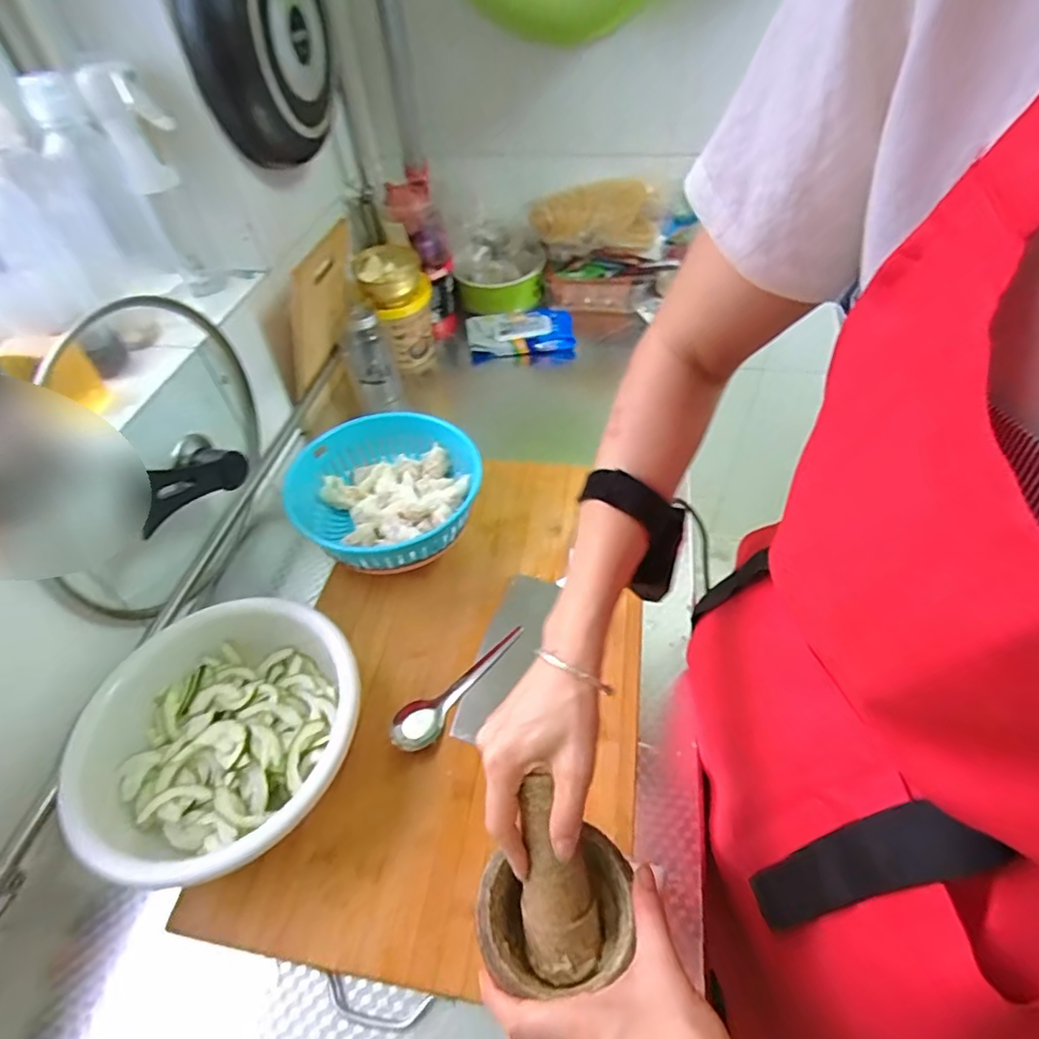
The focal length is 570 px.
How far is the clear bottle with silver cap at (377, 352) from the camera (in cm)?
88.7
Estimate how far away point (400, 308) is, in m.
0.857
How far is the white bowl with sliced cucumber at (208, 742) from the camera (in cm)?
50.9
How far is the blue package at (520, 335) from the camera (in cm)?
101.3
